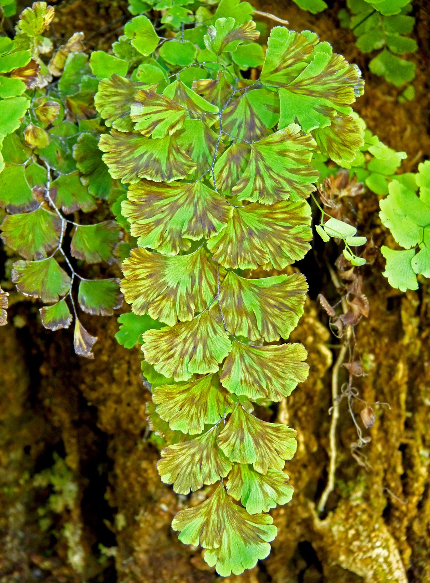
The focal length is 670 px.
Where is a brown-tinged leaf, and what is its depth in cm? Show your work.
Location: (173, 214)
Edge pixels: (122, 214), (231, 214)
Size in pixels = 231 - 122 = 109 px
Physical size ≈ 2.3 cm
Distance from the camera = focal length * physical size / size in pixels = 670 * 2.3 / 109 = 14.1 cm
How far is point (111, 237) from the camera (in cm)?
16.8
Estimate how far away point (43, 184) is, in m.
0.169
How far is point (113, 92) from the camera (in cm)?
15.1
